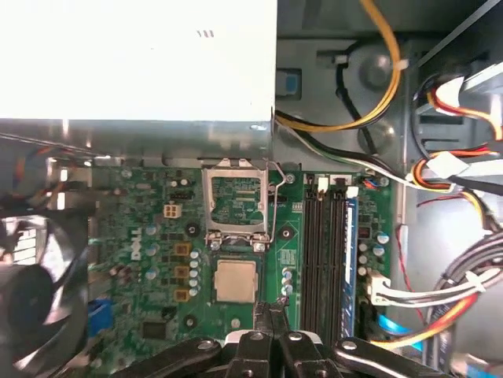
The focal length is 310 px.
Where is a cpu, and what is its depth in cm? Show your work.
Pixel: (236, 280)
Opposite edges: (213, 279), (257, 282)
Size in pixels = √((257 − 213)² + (282 − 279)²) = 44 px
Actual size ≈ 3.4 cm
Distance = focal length × actual size / size in pixels = 310 × 3.4 / 44 = 24.0 cm
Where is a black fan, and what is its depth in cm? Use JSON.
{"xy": [31, 292], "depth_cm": 15.8}
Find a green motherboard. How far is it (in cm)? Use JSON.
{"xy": [150, 237], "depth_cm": 25.3}
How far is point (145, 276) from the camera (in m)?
0.253
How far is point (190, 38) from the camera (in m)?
0.106
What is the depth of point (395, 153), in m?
0.248
